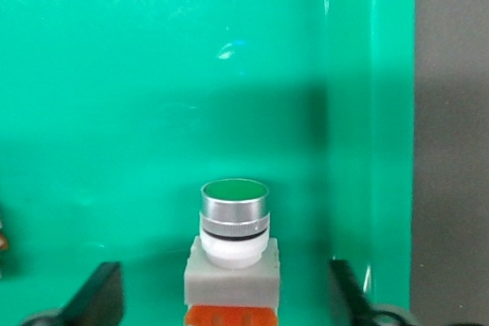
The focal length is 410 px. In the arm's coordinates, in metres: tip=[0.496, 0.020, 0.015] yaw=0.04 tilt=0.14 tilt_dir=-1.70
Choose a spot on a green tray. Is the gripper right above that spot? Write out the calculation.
Green tray: pixel (94, 91)
Spot straight below the gripper: (226, 292)
Error right in the image ≈ -0.053 m
Error up in the image ≈ 0.079 m
Image right, in the arm's axes = (cos(yaw), sin(yaw)) = (cos(0.04), sin(0.04)) = (0.999, 0.040)
Image up, in the arm's axes = (-sin(yaw), cos(yaw)) = (-0.040, 0.999)
Move = error right * image right + error up * image up = -0.053 * (0.999, 0.040) + 0.079 * (-0.040, 0.999) = (-0.056, 0.077) m
New position = tip + move = (0.496, 0.020) + (-0.056, 0.077) = (0.440, 0.097) m
Length of the move = sqrt((-0.056)^2 + 0.077^2) = 0.095 m
Lined up (within 0.02 m)? 0.095 >= 0.02, so no
